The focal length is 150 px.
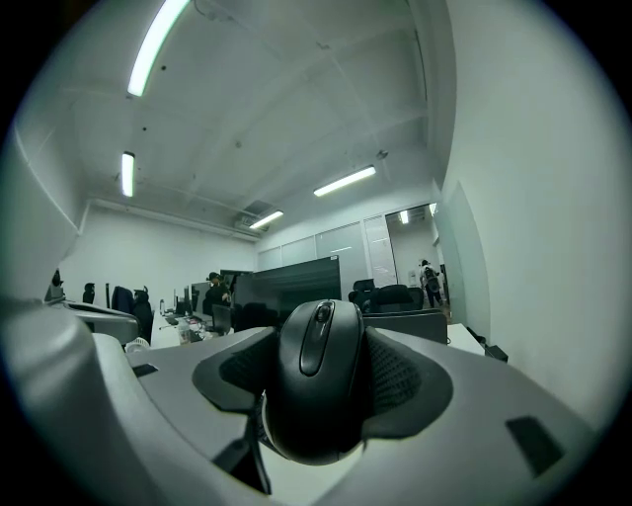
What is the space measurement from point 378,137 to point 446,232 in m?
2.433

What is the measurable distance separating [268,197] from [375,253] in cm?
358.0

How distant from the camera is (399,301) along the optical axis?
1375 millimetres

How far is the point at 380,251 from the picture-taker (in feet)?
10.089

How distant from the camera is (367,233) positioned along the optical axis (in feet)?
10.756

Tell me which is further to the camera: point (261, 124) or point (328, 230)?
point (328, 230)

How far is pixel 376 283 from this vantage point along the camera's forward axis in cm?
303.8

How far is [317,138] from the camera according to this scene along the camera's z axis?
2.641 meters

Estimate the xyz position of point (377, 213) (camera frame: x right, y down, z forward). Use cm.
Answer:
(133.9, -92.4, 322.1)

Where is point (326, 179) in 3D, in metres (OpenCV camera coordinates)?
(0.210, -2.090, 3.906)

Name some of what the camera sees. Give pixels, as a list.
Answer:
- black computer mouse (316, 384)

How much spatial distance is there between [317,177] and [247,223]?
268.6 cm

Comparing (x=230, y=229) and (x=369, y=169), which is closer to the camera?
(x=369, y=169)

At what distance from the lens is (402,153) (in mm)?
3009

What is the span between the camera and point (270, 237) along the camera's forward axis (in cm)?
512.6

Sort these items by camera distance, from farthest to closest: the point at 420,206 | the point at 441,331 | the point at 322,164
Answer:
1. the point at 322,164
2. the point at 420,206
3. the point at 441,331

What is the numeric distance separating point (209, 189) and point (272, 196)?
185.0cm

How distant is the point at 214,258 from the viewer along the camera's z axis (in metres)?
4.478
